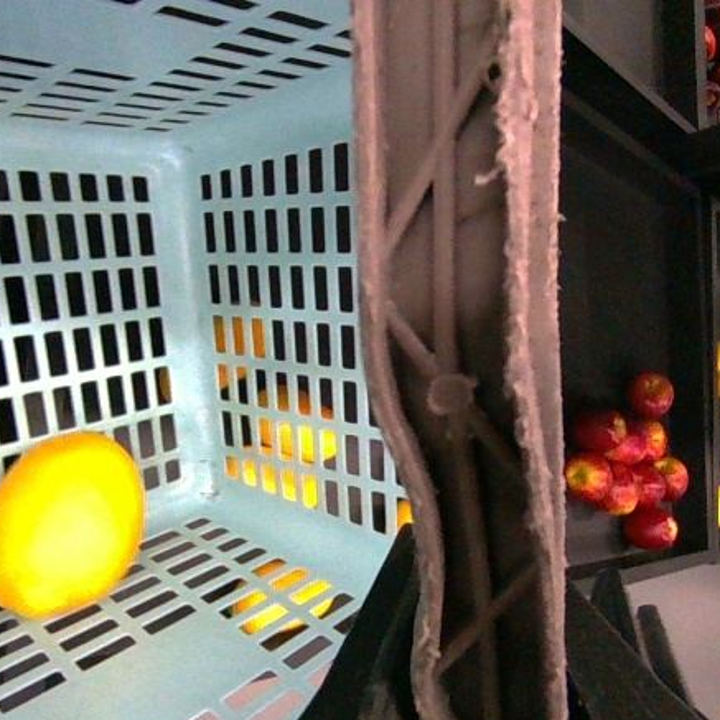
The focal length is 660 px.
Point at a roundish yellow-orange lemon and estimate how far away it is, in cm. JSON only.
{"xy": [61, 523], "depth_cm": 27.2}
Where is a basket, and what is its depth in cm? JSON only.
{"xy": [17, 247], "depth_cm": 28.7}
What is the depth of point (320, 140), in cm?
27.4
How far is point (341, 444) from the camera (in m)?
0.30
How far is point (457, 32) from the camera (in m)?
0.07
